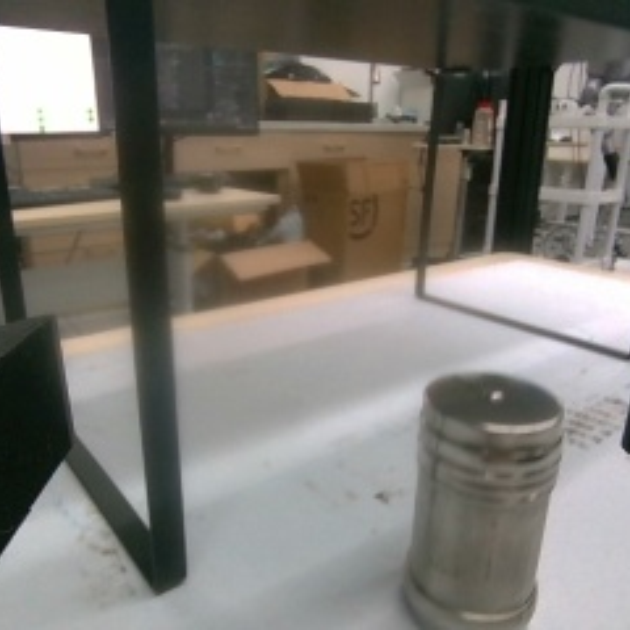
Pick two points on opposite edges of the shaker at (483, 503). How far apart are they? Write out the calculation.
True span ≈ 3.8 cm
Endpoints: (414, 496), (547, 510)
Apparent span = √((547 − 414)² + (510 − 496)²) = 134 px
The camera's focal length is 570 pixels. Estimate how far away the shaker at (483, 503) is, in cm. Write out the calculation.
Distance from the camera = focal length × true span ÷ apparent span = 570 × 3.8 ÷ 134 = 16.2 cm
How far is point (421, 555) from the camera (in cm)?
18.2
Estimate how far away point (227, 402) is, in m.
0.338
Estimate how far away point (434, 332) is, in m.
0.461
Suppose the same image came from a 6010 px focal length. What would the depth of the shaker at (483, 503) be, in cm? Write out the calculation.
Distance from the camera = focal length × true span ÷ apparent span = 6010 × 3.8 ÷ 134 = 170.4 cm
